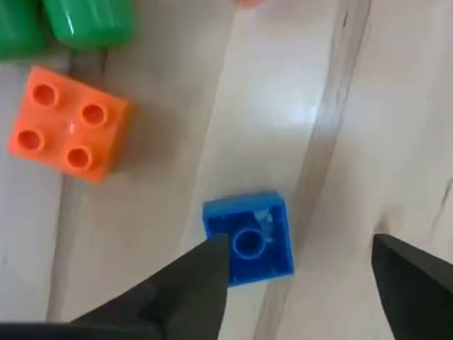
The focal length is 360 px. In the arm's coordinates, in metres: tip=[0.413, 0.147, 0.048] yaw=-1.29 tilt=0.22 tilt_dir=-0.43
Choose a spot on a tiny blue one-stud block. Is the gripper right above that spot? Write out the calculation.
Tiny blue one-stud block: pixel (247, 239)
Going straight down, the gripper lands at: (283, 217)
Error right in the picture ~ -0.015 m
Error up in the picture ~ -0.008 m
Picture right, in the arm's axes = (cos(yaw), sin(yaw)) = (cos(-1.29), sin(-1.29)) = (0.277, -0.961)
Picture up, in the arm's axes = (-sin(yaw), cos(yaw)) = (0.961, 0.277)
Move = error right * picture right + error up * picture up = -0.015 * (0.277, -0.961) + (-0.008) * (0.961, 0.277) = (-0.012, 0.012) m
Goal = tip + move = (0.413, 0.147) + (-0.012, 0.012) = (0.401, 0.159) m
Distance to move = sqrt((-0.012)**2 + 0.012**2) = 0.017 m
Lined up (within 0.02 m)? 0.017 < 0.02, so yes
